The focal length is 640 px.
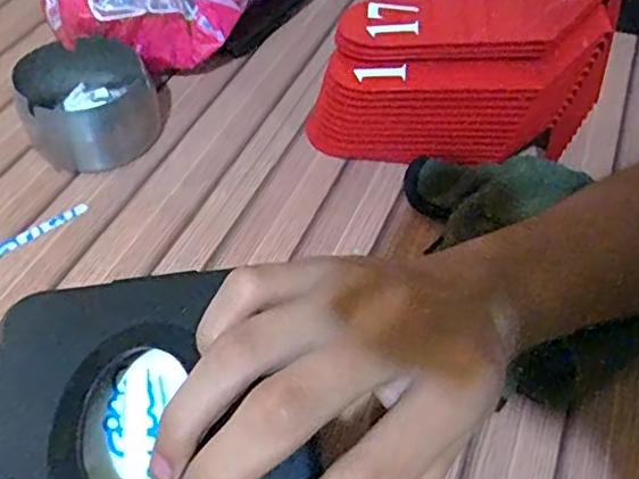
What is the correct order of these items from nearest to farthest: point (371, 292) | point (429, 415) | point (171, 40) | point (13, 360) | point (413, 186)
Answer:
point (429, 415), point (371, 292), point (13, 360), point (413, 186), point (171, 40)

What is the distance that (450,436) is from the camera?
0.632 ft

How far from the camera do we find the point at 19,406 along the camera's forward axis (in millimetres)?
234

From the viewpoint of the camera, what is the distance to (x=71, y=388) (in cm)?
23.7

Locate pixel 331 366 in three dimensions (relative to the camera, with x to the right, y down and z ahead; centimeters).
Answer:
(0.4, 3.7, 18.9)

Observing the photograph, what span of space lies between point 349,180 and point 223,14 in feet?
0.498

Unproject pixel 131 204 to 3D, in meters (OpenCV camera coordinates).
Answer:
(-0.118, -0.023, 0.416)

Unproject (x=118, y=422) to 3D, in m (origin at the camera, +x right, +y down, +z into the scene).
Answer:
(-0.073, 0.067, 0.245)

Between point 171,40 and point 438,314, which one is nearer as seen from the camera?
point 438,314

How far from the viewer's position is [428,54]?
381 mm

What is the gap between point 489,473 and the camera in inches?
12.01

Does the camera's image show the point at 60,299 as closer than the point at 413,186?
Yes

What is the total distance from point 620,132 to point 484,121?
0.142 meters

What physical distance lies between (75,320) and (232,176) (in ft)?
0.625

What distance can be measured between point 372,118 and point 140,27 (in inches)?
6.54

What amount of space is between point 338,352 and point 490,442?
0.156 m

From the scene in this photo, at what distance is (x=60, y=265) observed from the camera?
384 millimetres

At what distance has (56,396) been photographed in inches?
9.21

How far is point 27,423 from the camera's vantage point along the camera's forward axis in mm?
230

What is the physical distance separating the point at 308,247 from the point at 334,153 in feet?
0.248

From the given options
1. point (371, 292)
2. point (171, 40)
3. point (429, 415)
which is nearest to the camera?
point (429, 415)

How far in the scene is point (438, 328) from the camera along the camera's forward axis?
20.7cm

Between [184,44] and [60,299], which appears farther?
[184,44]
